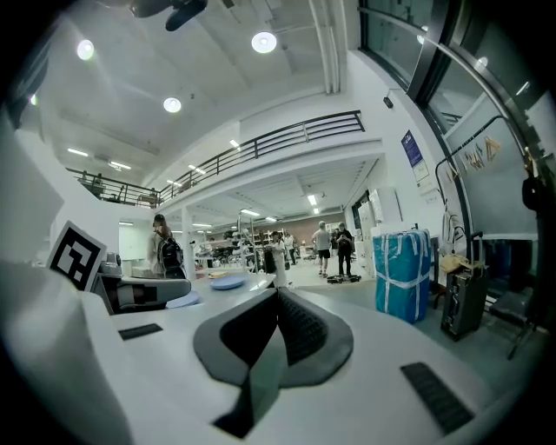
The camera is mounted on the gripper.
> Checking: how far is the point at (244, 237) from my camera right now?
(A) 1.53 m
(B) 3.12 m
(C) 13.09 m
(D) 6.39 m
B
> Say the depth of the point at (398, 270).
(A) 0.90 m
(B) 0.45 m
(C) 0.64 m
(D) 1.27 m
A
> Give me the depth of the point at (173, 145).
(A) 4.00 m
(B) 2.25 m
A
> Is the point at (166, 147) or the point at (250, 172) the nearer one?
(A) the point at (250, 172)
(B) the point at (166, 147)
A
